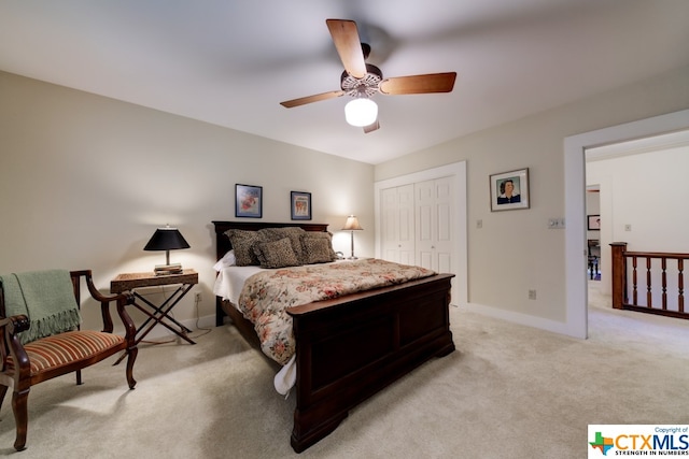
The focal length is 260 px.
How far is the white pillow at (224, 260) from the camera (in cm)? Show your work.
Edges: (213, 266), (235, 257)
True size ≈ 28.3 cm
Size in pixels = √((235 - 213)² + (266 - 257)²) = 24 px
Distance = focal length × true size / size in pixels = 260 × 28.3 / 24 = 306.6 cm
